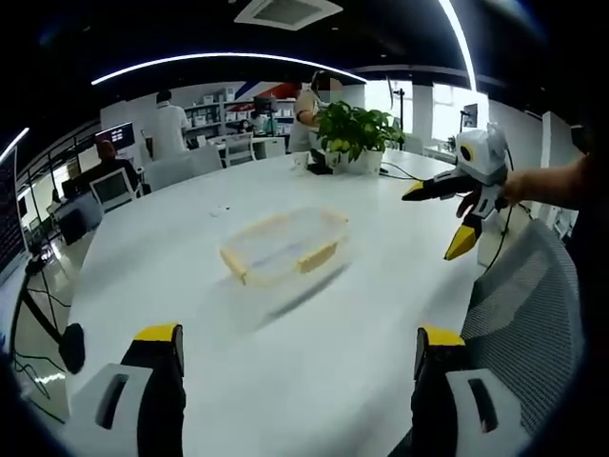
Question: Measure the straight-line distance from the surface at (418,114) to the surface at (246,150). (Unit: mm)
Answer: 4850 mm

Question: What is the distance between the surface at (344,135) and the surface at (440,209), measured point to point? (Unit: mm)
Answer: 469 mm

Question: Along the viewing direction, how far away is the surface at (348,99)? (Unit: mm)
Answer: 5631 mm

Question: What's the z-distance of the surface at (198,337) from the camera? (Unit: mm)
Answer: 207 mm

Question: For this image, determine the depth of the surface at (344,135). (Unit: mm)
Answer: 735 mm

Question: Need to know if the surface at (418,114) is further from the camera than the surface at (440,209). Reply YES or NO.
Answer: YES

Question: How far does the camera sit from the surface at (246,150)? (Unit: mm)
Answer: 3143 mm

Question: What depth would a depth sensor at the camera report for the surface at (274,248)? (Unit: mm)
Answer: 252 mm

